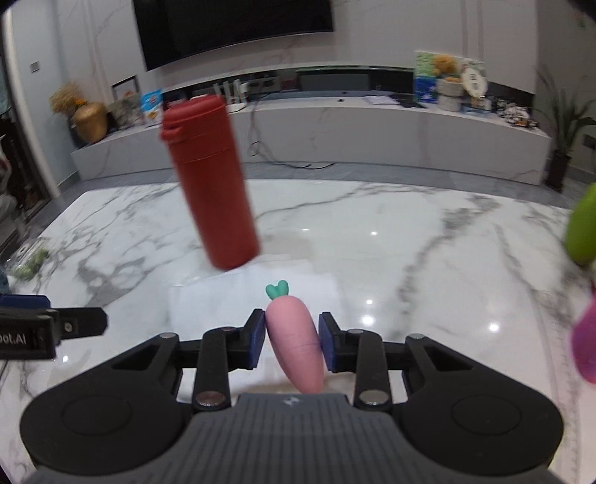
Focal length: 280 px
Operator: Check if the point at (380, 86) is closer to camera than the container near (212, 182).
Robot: No.
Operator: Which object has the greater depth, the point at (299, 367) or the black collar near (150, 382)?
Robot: Can't see any black collar.
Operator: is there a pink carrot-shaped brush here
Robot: Yes.
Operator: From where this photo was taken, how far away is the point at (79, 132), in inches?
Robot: 62.9 in.
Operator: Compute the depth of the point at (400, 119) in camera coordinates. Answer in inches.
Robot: 44.8 in.
